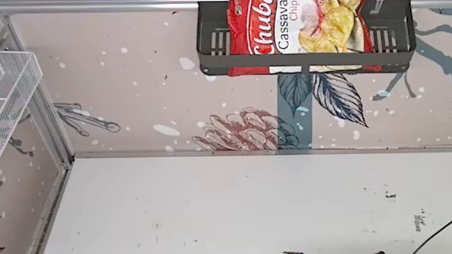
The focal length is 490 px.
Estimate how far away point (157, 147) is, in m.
1.267
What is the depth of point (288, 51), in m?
0.896
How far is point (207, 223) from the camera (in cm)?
110.6
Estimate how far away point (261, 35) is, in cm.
89.2
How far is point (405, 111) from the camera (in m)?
1.200
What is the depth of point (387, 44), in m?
0.954
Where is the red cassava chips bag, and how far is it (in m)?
(268, 15), 0.883 m
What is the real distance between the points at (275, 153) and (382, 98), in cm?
29.6
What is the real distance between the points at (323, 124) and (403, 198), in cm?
27.1
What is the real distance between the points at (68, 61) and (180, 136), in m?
0.307
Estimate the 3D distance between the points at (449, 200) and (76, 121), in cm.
91.7
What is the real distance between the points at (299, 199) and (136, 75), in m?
0.467
